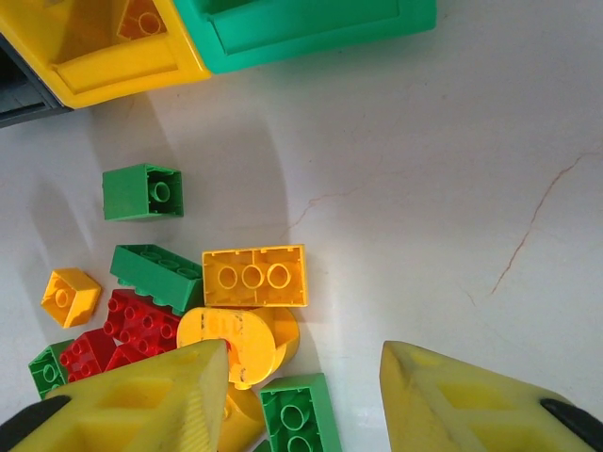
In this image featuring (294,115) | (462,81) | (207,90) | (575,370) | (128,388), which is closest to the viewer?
(128,388)

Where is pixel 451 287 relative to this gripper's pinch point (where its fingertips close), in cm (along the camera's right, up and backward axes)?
(7.4, 0.3, -8.8)

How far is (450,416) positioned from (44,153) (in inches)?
14.29

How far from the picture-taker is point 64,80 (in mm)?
238

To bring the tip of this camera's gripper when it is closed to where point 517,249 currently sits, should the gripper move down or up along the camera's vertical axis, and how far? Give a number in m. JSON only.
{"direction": "up", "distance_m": 0.023}

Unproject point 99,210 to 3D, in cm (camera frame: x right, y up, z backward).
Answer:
(-15.5, 1.2, -28.4)

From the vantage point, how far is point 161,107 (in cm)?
26.1

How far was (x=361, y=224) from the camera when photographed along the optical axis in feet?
0.659

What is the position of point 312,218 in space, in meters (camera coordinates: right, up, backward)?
(0.007, 0.004, -0.212)

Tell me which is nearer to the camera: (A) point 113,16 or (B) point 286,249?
(B) point 286,249

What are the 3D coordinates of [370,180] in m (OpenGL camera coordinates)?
(0.038, 0.025, -0.200)

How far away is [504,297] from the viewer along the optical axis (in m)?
0.172

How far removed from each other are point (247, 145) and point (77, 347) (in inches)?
7.41

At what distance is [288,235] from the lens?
21.8cm

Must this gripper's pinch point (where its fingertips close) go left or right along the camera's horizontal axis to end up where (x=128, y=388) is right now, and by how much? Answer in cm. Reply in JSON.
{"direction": "left", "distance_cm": 3.4}

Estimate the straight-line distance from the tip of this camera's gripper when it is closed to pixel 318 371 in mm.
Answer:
125

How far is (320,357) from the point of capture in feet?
0.683

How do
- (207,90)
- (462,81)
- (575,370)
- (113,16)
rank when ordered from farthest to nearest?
(113,16) → (207,90) → (462,81) → (575,370)

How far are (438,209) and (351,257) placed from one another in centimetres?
5.1

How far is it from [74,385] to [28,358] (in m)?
0.323

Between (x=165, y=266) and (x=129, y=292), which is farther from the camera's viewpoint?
(x=129, y=292)

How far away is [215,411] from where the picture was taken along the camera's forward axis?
0.275ft

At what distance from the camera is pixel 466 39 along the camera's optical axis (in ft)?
0.597

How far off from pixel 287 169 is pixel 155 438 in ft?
0.586

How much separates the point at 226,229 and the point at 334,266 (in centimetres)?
7.5

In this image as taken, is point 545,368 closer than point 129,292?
Yes

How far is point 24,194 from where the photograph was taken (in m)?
0.323
